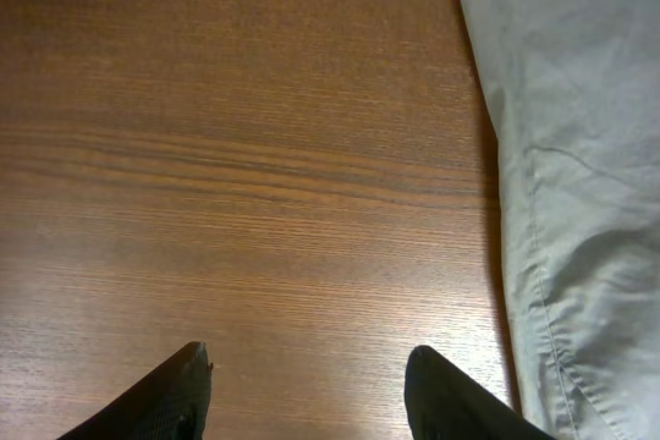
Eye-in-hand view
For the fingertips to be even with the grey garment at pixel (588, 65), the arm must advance 8.3 inches.
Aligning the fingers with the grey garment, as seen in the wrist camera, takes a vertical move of 2.2 inches up.
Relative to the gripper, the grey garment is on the right.
